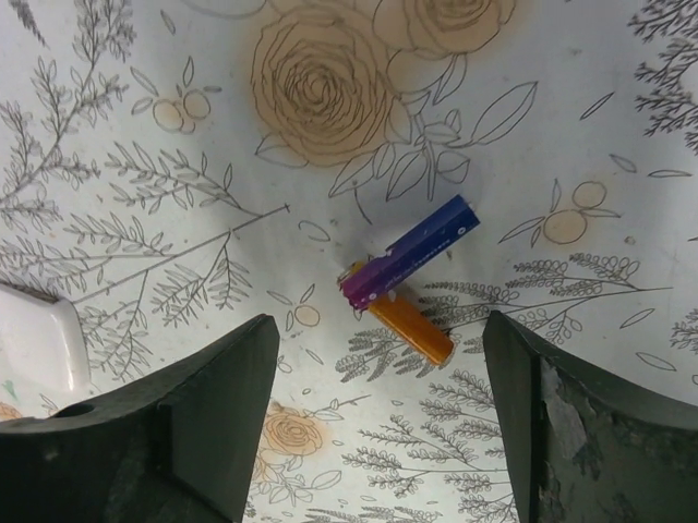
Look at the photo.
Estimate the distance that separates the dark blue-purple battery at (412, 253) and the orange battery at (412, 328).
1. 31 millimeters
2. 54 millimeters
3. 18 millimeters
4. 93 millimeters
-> 1
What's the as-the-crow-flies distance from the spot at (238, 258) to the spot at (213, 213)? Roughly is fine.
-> 17 millimeters
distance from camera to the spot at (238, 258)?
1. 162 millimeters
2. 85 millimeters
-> 1
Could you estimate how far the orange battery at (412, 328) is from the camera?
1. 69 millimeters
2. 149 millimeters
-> 2
